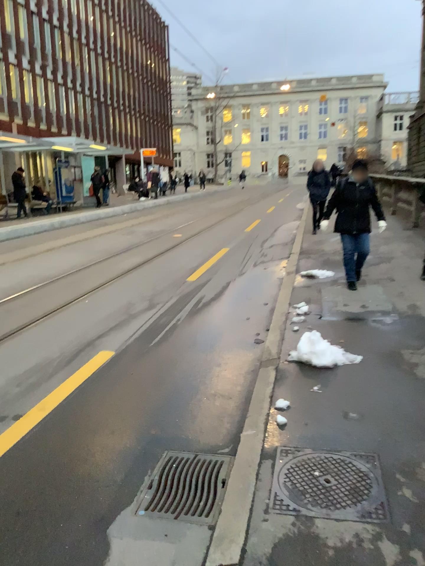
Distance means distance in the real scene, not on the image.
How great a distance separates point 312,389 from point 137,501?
140 cm

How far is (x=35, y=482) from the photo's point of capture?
8.05 ft

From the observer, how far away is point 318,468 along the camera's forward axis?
231 cm

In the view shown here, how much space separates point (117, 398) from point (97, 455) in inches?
27.9

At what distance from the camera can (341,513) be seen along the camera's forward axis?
200 cm

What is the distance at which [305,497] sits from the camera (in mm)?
2115

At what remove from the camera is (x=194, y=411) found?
3115 millimetres

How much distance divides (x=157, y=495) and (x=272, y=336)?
2.27m

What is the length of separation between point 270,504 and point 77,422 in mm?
1473

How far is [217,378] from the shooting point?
3619mm

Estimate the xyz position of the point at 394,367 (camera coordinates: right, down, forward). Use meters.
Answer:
(1.32, 0.65, 3.40)

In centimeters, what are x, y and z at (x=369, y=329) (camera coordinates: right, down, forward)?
(143, 48, 425)

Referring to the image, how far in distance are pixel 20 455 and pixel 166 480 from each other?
2.95 ft

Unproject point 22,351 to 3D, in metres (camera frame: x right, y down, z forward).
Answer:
(-1.74, 0.69, 4.33)

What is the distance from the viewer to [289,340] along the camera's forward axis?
4.07 meters

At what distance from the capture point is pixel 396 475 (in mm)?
2230

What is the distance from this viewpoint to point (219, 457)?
8.58 feet
